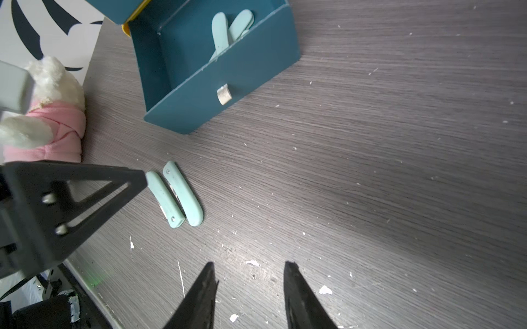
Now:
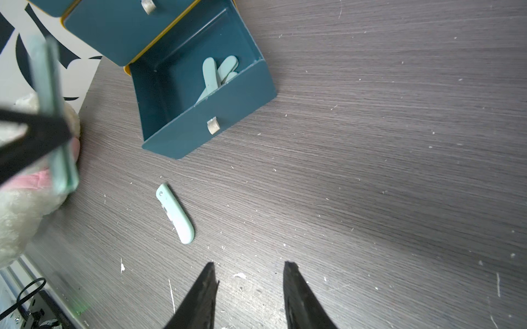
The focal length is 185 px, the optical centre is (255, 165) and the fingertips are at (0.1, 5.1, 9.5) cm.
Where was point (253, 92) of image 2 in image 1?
[271, 51]
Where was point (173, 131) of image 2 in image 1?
[178, 101]
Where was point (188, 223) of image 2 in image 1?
[197, 204]
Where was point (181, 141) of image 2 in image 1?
[188, 112]
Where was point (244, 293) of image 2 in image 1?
[257, 281]
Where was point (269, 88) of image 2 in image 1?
[292, 47]
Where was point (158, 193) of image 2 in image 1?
[165, 170]
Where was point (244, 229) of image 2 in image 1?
[258, 213]
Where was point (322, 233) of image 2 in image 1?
[350, 223]
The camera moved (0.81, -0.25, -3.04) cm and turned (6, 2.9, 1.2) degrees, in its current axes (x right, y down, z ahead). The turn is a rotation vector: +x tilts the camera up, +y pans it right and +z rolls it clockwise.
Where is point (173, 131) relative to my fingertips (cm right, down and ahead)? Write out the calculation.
Same point in image 1: (178, 101)
Lens distortion: small
Corrected for the turn = (178, 101) rotated by (-6, -2.9, -1.2) degrees = (168, 123)
Disparity in y = 123 − 131 = -8 px, too small to triangulate
Depth by eye ≈ 23.4 cm
Right of the camera ≈ -10.4 cm
Down from the camera ≈ -4.0 cm
From the fingertips = (right, down, depth) − fingertips = (-10.4, -4.0, 23.4) − (0.1, 5.1, 9.5) = (-10.5, -9.1, 13.9) cm
If I closed now, would that point be between the fingertips? no
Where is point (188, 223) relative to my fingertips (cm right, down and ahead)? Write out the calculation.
Same point in image 1: (197, 204)
Lens distortion: small
Corrected for the turn = (197, 204) rotated by (-6, -2.9, -1.2) degrees = (186, 227)
Disparity in y = 227 − 223 = 4 px, too small to triangulate
Depth by eye ≈ 26.0 cm
Right of the camera ≈ -9.4 cm
Down from the camera ≈ 7.6 cm
From the fingertips = (right, down, depth) − fingertips = (-9.4, 7.6, 26.0) − (0.1, 5.1, 9.5) = (-9.5, 2.5, 16.5) cm
If I closed now, would that point be between the fingertips? no
